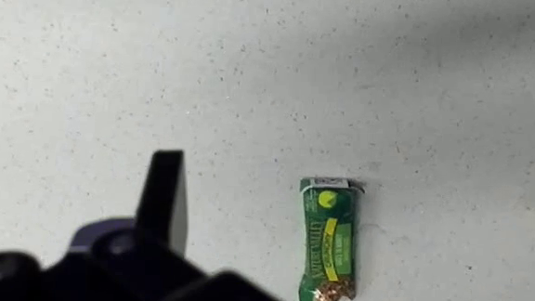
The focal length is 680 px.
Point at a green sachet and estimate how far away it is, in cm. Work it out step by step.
Position in the image: (327, 193)
Edges: (306, 242), (353, 243)
Size in the image = √((353 − 306)² + (243 − 242)²) = 47 px
Real size ≈ 4.0 cm
Depth = focal length × real size ÷ size in the image = 680 × 4.0 ÷ 47 = 57.9 cm
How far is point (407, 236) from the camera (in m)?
0.582
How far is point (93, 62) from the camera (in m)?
0.537
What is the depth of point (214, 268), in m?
0.608
